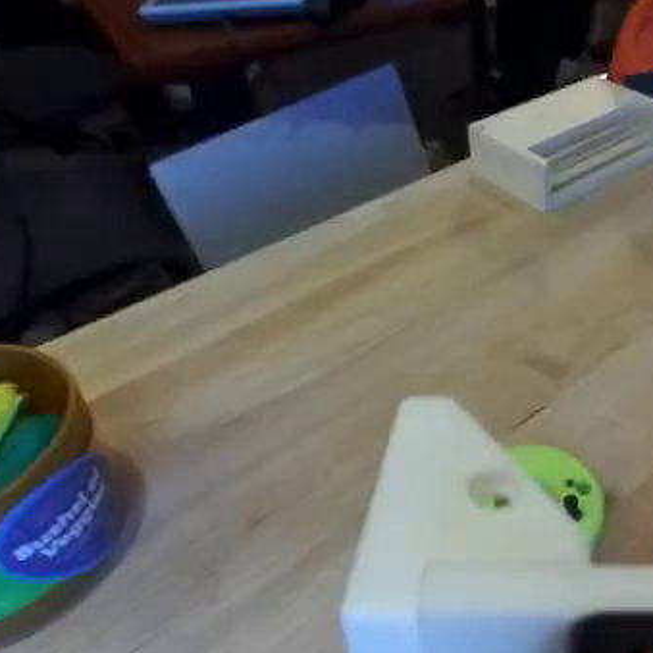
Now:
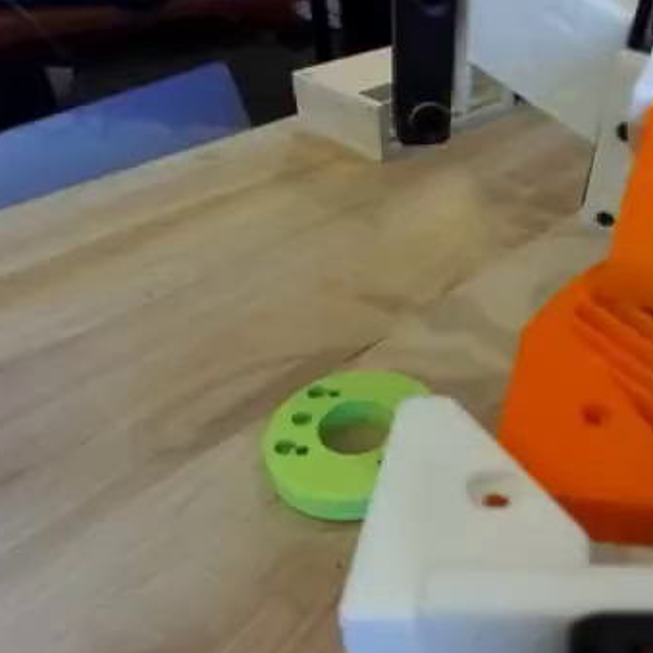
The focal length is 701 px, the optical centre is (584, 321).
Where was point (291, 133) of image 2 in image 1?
[464, 180]
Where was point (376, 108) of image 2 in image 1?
[542, 165]
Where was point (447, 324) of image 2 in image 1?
[601, 394]
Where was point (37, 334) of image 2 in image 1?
[269, 385]
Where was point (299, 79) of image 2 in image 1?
[474, 130]
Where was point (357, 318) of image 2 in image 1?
[522, 383]
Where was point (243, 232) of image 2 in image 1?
[425, 287]
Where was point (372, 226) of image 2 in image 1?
[535, 284]
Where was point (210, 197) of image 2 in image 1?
[397, 249]
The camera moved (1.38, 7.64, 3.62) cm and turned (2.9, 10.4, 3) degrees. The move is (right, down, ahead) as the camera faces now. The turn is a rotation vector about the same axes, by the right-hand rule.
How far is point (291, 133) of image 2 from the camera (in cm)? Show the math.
In image 1: (464, 180)
Lens distortion: small
With the camera's turn undone = (464, 180) rotated by (-2.9, -10.4, -3) degrees = (322, 221)
Parallax in y = 221 - 133 = 88 px
Pixels from centre = 221 - 321 = -100 px
Depth = (focal length * move down - pixels from centre * move ahead) / parallax = (701 * 7.64 - (-100) * 3.62) / 88 = (5355.64 - (-362)) / 88 = 5717.64 / 88 = 65.0 cm
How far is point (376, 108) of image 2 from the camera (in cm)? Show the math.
In image 1: (542, 165)
Lens distortion: small
With the camera's turn undone = (542, 165) rotated by (-2.9, -10.4, -3) degrees = (405, 204)
Parallax in y = 204 - 108 = 96 px
Pixels from centre = 204 - 321 = -117 px
Depth = (focal length * move down - pixels from centre * move ahead) / parallax = (701 * 7.64 - (-117) * 3.62) / 96 = (5355.64 - (-423.54)) / 96 = 5779.18 / 96 = 60.2 cm
